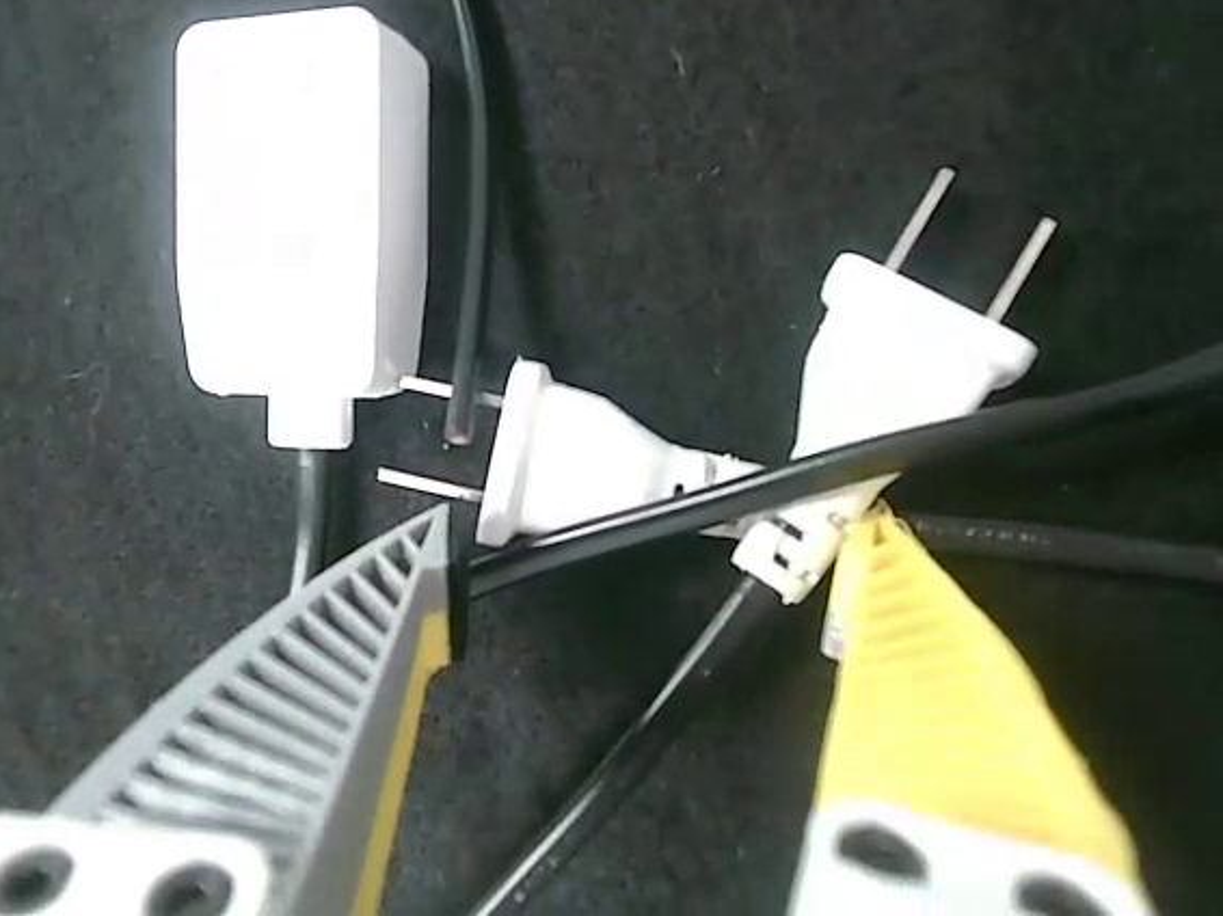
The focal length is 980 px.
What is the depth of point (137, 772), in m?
0.08
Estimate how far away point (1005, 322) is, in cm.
12.1
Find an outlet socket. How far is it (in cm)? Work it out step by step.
Position in the image: (301, 204)
Endpoints: (302, 11), (302, 448)
Size in the image = 448 - 11 = 437 px
Physical size: about 5.7 cm
Depth = focal length * physical size / size in the image = 980 * 5.7 / 437 = 12.8 cm
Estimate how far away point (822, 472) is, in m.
0.11
